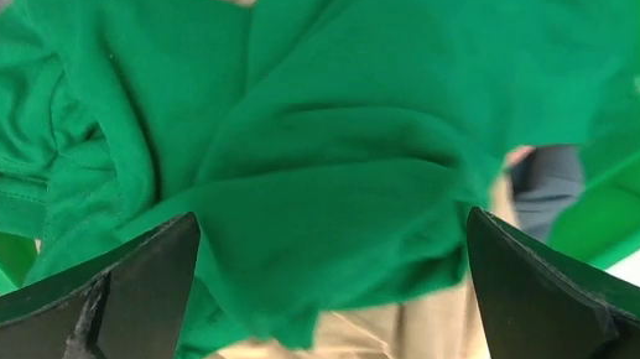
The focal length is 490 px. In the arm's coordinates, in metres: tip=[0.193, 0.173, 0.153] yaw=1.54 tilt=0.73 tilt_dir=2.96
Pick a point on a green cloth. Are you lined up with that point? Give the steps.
Green cloth: at (332, 124)
Spot straight below the gripper: (329, 224)
Gap right in the picture ≈ 0.003 m
Gap up in the picture ≈ 0.029 m
Picture right, in the arm's axes = (cos(yaw), sin(yaw)) = (cos(1.54), sin(1.54)) = (0.031, 1.000)
Picture up, in the arm's axes = (-sin(yaw), cos(yaw)) = (-1.000, 0.031)
Move = gap right · picture right + gap up · picture up = 0.003 · (0.031, 1.000) + 0.029 · (-1.000, 0.031) = (-0.029, 0.004) m
Goal = tip + move = (0.193, 0.173) + (-0.029, 0.004) = (0.164, 0.177) m
Distance to move = √((-0.029)² + 0.004²) = 0.029 m
Lined up (within 0.02 m)? 0.029 ≥ 0.02, so no
